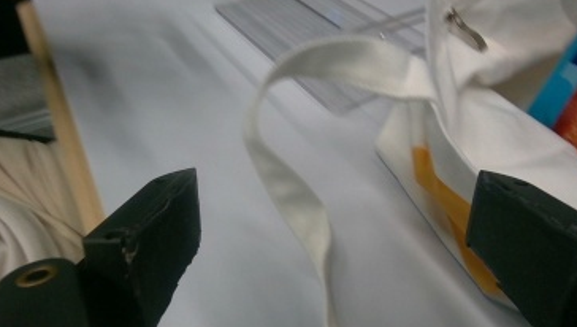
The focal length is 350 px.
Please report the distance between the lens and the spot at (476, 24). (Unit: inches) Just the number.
9.5
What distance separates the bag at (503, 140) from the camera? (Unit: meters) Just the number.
0.192
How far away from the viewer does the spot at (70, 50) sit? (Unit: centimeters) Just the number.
37.8
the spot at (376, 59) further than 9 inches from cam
no
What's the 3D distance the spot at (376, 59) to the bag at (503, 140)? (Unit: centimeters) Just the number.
9.6
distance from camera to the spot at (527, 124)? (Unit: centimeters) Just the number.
20.3
